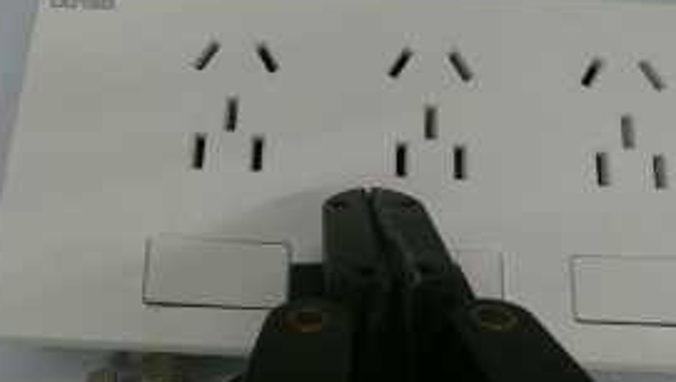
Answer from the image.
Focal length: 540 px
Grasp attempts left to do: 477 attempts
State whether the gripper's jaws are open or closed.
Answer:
closed
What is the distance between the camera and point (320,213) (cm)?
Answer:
From where the picture was taken, point (320,213) is about 11.5 cm away.
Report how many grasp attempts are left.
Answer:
477 attempts
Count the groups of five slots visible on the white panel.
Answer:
three
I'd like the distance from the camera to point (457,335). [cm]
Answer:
Point (457,335) appears at a camera distance of 7.1 cm.
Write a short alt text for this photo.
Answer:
A black gripper is positioned over a white power strip with slotted outlets and rectangular outlines below them.
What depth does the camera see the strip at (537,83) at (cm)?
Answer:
The camera sees the strip at (537,83) at a depth of 12.5 cm.
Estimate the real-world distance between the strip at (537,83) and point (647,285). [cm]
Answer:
Measured point to point, the strip at (537,83) and point (647,285) are 5.0 cm apart.
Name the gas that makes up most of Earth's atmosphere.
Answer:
nitrogen
